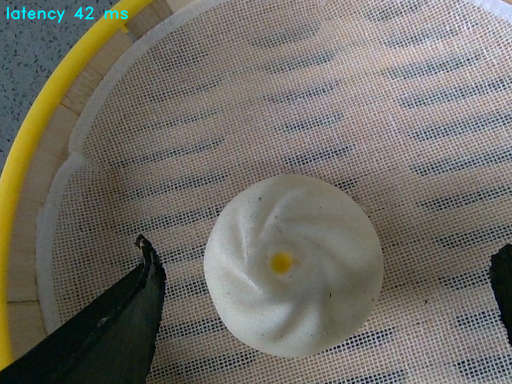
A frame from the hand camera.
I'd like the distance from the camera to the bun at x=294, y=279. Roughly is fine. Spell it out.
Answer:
eleven centimetres
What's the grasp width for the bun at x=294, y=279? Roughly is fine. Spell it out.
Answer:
five centimetres
